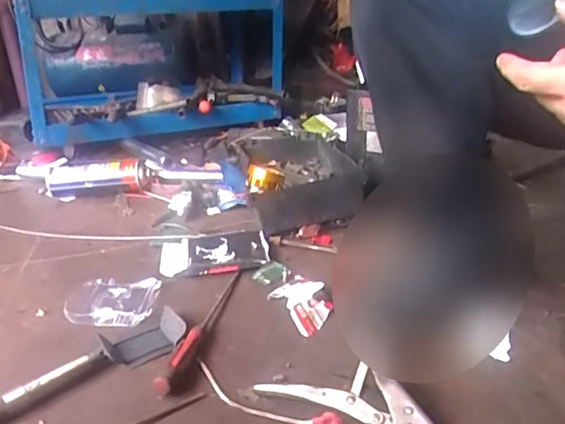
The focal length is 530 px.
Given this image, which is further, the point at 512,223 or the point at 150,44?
the point at 150,44

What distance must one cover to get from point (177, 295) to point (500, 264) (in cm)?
66.1

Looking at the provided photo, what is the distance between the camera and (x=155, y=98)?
1543 mm

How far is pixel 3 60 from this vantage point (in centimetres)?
187.9

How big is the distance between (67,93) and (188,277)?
1.336 meters

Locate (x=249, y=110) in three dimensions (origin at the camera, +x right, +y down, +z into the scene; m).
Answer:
(-0.100, -0.311, 1.612)

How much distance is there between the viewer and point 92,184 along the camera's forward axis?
46.19 inches

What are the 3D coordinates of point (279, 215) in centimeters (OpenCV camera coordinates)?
(-0.6, 0.6, 100.2)

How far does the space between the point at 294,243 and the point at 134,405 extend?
1.376 ft

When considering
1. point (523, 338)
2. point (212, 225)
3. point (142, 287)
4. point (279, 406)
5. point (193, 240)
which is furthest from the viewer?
point (212, 225)

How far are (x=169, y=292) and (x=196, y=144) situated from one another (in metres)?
0.755

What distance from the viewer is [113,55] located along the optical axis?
1.928 meters

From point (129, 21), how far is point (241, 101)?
2.102 feet

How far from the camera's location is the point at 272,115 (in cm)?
158.3

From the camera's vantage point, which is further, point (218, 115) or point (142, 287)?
point (218, 115)

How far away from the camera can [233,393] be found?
0.601 meters

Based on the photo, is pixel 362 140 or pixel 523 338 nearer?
pixel 523 338

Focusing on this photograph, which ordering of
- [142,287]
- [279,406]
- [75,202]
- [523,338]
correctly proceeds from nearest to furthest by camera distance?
1. [279,406]
2. [523,338]
3. [142,287]
4. [75,202]

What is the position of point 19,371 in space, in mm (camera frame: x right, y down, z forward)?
(-310, 188, 621)

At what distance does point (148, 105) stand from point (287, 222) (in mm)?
680

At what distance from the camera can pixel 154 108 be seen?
4.814 feet

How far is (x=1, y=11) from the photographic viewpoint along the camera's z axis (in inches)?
70.62

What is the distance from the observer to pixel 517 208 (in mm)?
1051
